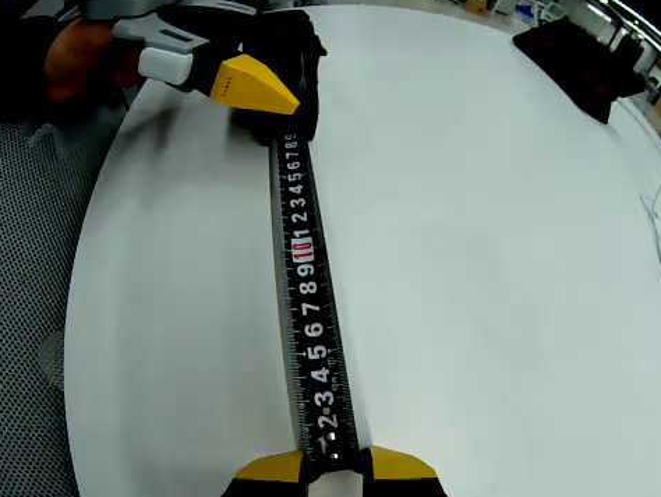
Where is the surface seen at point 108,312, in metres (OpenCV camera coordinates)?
(-0.136, 0.032, 0.140)

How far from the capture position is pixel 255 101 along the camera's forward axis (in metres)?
0.15

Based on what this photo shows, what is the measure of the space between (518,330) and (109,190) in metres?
0.30

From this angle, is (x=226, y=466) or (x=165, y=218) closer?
(x=226, y=466)

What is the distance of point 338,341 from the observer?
115mm

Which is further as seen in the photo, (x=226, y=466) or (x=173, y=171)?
(x=173, y=171)

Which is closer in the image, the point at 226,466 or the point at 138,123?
the point at 226,466

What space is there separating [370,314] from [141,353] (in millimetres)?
126

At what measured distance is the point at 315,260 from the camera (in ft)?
0.43

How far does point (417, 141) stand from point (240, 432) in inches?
8.31

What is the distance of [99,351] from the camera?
12.9 cm

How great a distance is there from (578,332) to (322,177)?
0.635 feet

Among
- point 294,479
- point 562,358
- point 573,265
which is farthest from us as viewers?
point 573,265

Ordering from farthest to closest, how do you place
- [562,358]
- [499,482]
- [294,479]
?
[562,358] → [499,482] → [294,479]

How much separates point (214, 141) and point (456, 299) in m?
0.20

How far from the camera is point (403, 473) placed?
70 mm

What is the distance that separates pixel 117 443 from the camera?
10.5 cm

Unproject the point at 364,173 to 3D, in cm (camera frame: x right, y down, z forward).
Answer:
(2.1, -4.7, 18.2)

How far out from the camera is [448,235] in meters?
0.16

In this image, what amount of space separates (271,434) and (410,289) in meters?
0.10

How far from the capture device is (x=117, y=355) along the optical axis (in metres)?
0.13

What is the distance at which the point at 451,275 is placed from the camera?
15.1 centimetres

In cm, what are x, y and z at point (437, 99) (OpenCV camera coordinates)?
(9.1, -13.5, 22.7)
